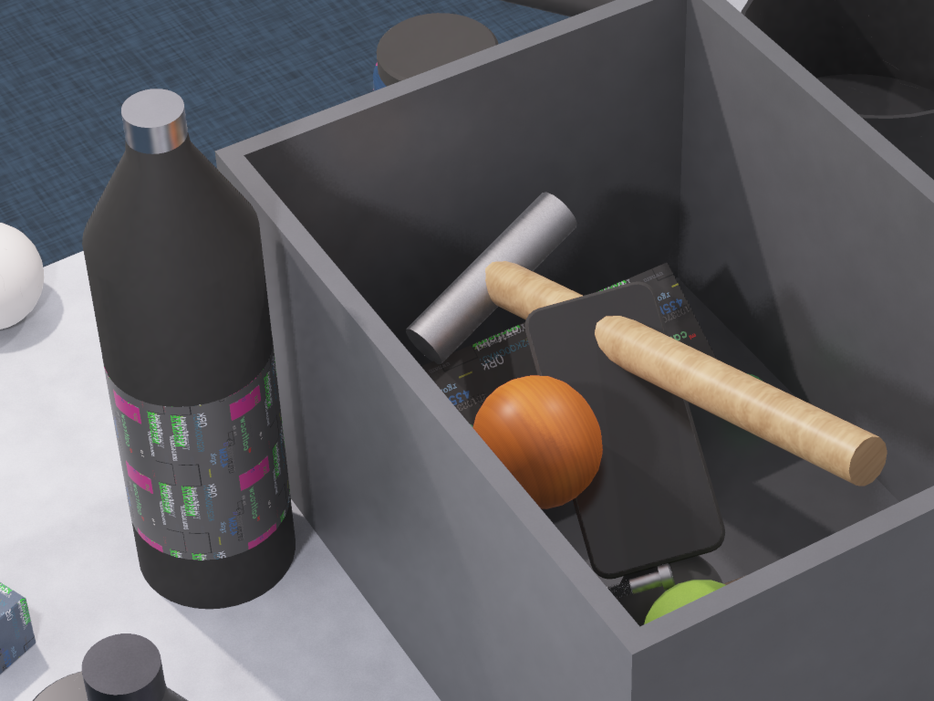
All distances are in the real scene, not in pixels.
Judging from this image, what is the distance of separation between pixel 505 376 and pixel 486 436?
148 mm

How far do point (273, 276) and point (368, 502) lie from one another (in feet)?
0.418

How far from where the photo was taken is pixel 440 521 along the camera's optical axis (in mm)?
1233

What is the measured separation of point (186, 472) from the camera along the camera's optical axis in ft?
4.325

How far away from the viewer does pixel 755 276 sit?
4.861 feet

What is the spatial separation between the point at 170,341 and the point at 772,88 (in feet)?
1.195

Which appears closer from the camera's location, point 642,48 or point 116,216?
point 116,216

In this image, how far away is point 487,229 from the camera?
57.41 inches

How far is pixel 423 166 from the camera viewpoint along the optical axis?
140.1cm

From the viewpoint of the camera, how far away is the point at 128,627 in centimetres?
138.4

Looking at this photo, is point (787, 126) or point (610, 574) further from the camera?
point (787, 126)

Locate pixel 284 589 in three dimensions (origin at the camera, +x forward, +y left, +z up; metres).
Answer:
(1.401, 0.101, -0.131)

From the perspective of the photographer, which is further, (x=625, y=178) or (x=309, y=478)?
(x=625, y=178)

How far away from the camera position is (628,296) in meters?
1.318

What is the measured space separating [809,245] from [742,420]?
0.207m

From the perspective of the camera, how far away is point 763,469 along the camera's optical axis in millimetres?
1452

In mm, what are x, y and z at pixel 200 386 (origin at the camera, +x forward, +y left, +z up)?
(1278, 134, -18)
